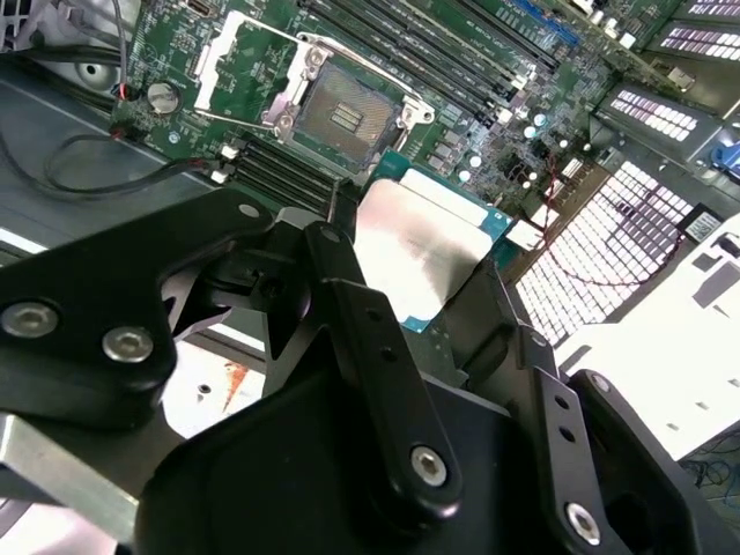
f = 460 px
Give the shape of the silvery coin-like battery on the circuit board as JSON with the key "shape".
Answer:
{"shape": "round"}
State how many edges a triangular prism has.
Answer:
Nine edges.
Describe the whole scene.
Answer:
A black mechanical gripper holds a flat, shiny metal-topped chip above an open computer chassis. Behind it is a green circuit board with a processor socket, long dark memory slots and many small components. Perforated metal panels and some loose cables are visible around the board.
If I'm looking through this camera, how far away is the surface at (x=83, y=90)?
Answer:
32.0 centimeters
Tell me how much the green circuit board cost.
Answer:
Can't tell from the photo.
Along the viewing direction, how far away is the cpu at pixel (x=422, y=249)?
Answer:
14.5 centimeters
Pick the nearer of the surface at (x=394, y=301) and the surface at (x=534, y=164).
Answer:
the surface at (x=394, y=301)
